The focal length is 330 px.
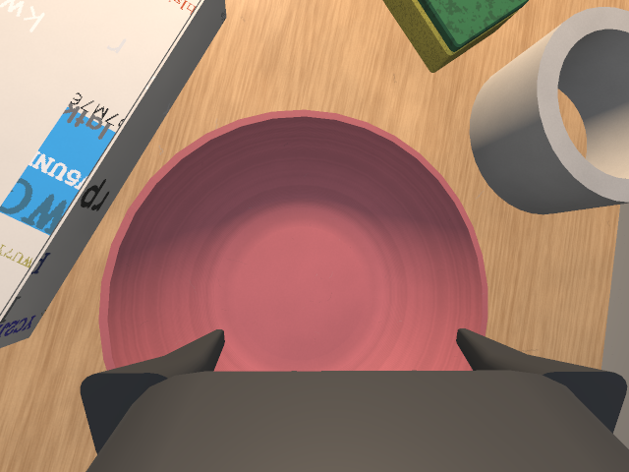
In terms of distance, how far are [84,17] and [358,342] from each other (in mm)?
192

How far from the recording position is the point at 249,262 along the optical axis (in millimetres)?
165

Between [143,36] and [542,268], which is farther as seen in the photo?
[542,268]

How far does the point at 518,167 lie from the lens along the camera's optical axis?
17.3 cm

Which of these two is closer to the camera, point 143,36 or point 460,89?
point 143,36

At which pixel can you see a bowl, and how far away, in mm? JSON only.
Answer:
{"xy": [296, 253], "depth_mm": 170}

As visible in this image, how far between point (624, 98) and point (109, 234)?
29.4 cm

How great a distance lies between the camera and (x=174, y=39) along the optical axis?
0.459ft

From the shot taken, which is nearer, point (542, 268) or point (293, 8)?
point (293, 8)

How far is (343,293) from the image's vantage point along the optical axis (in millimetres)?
173

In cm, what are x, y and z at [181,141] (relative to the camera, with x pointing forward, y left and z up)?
(16.6, 6.8, 4.8)

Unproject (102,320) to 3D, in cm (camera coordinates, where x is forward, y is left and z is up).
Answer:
(12.0, 7.8, -3.1)

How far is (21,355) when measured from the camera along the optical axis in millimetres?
147

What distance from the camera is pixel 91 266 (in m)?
0.155

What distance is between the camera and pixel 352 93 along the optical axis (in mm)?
186

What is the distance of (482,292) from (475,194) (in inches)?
2.82

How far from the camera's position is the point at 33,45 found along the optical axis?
129 mm

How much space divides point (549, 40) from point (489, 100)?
0.036 m
